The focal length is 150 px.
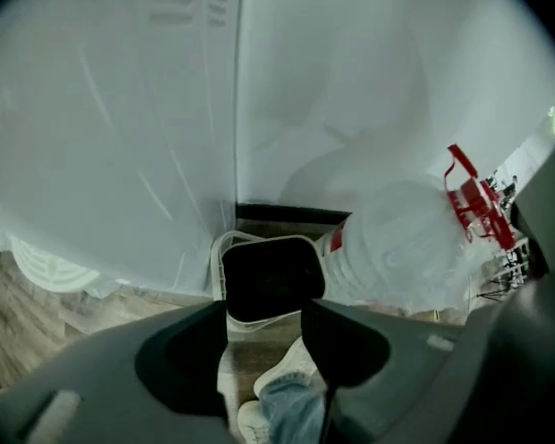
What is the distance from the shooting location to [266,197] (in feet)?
1.569

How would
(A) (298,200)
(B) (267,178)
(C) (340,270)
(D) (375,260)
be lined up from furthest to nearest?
1. (A) (298,200)
2. (B) (267,178)
3. (C) (340,270)
4. (D) (375,260)

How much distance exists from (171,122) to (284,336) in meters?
0.546

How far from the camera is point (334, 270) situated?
0.352 meters

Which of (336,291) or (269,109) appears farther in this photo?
(336,291)

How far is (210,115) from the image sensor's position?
13.2 centimetres

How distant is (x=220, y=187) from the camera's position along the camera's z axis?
24.2 cm

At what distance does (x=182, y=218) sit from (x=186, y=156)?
0.054 m

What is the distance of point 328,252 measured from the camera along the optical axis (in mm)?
385

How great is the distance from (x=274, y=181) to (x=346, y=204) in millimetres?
286

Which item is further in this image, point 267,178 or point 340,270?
point 267,178

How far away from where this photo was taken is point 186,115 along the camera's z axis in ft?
0.292

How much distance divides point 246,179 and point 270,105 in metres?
0.202

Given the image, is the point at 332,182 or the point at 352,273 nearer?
the point at 352,273

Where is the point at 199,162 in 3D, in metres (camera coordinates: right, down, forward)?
(-0.078, -0.060, 0.136)

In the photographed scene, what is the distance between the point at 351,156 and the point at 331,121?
11.6cm

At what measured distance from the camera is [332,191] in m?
0.466

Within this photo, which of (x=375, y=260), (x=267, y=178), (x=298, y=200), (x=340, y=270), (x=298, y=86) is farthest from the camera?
(x=298, y=200)

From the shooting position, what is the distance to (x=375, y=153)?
1.115ft

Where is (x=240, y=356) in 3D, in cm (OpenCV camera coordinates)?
(-10.6, 42.1, 37.0)

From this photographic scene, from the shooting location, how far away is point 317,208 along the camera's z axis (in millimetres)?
547

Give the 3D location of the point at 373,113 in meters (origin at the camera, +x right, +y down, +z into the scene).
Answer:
(0.200, -0.220, 0.249)

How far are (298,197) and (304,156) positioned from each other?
6.18 inches
